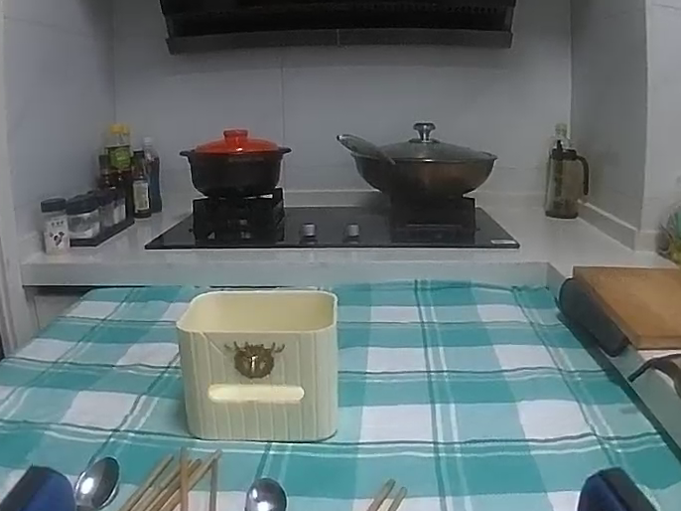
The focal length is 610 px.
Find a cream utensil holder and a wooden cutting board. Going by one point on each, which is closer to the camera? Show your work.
Cream utensil holder: pixel (260, 357), depth ≈ 58.8 cm
Wooden cutting board: pixel (662, 307), depth ≈ 74.1 cm
Compare the depths: 58.8 < 74.1
Closer: cream utensil holder
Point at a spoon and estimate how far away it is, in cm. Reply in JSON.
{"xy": [265, 501], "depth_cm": 49.7}
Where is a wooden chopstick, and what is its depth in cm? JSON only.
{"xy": [397, 501], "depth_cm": 51.7}
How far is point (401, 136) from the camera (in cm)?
157.4
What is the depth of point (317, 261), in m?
1.091
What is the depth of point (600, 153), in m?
1.318
